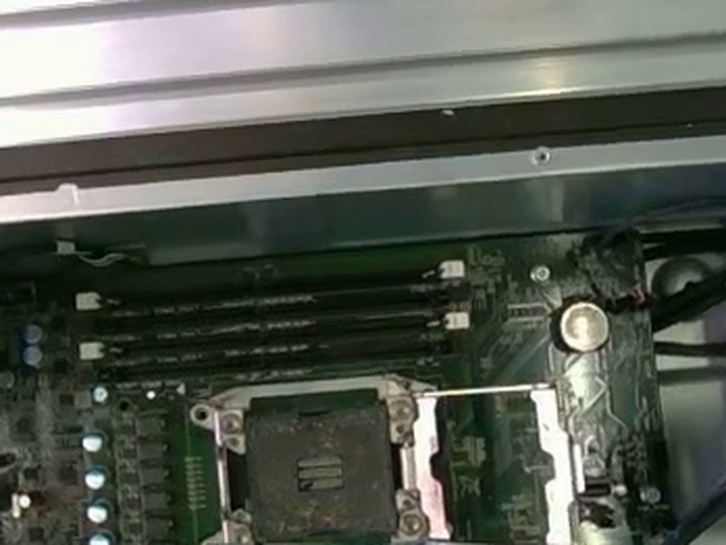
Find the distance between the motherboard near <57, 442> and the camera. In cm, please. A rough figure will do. 33 cm
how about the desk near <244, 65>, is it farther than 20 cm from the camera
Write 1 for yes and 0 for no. 1
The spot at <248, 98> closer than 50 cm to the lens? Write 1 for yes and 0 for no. 1
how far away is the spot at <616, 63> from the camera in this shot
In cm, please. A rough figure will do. 39 cm
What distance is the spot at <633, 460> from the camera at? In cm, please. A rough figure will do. 35 cm
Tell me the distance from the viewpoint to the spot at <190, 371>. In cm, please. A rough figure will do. 34 cm
